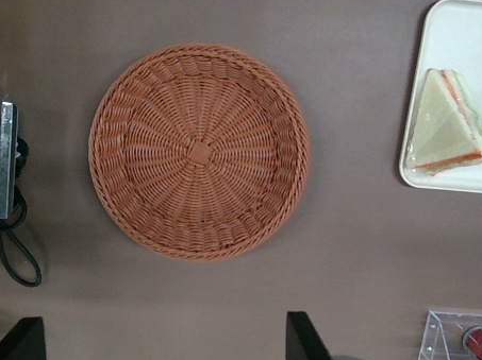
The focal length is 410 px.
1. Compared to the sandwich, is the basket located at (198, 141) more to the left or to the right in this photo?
Left
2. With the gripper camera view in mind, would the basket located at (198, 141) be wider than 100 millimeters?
Yes
